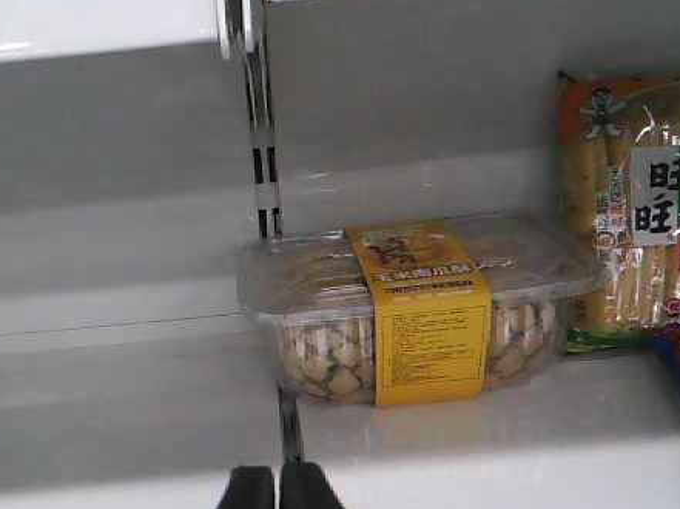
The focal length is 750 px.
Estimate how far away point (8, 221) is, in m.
0.620
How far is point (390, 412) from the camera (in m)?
0.516
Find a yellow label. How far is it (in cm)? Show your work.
Position in the image: (430, 292)
Opposite edges: (375, 318), (489, 300)
Apparent size = √((489 - 375)² + (318 - 300)²) = 115 px
Physical size ≈ 7.2 cm
Depth = focal length × physical size / apparent size = 750 × 7.2 / 115 = 47.0 cm
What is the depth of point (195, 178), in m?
0.603
